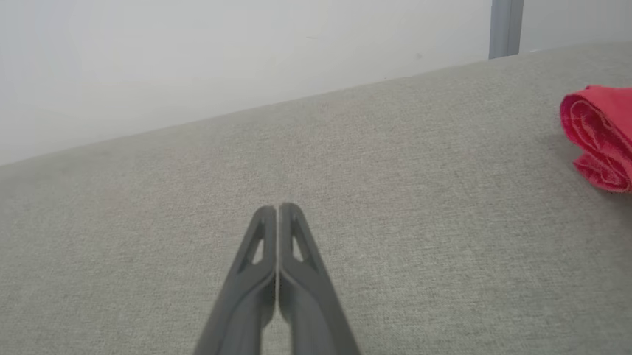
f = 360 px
Operator: From pixel x=145, y=12, how far is pixel x=17, y=334? (Unit: m)
Robot: 0.479
Operator: Check whether the distance from the camera to pixel x=414, y=262 is below 0.33 m.
Robot: Yes
Operator: From the camera, how far is pixel x=17, y=334? (Unit: m)
Robot: 0.230
